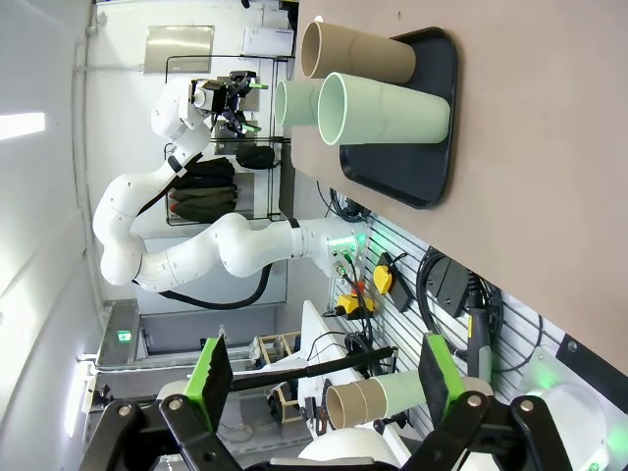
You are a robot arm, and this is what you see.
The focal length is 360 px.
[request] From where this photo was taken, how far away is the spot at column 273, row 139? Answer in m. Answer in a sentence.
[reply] The spot at column 273, row 139 has a depth from the camera of 4.250 metres.
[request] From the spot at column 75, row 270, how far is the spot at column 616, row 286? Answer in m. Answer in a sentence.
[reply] The vector from the spot at column 75, row 270 to the spot at column 616, row 286 has a length of 4.336 metres.
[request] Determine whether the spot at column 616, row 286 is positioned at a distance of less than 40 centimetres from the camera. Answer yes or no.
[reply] Yes.
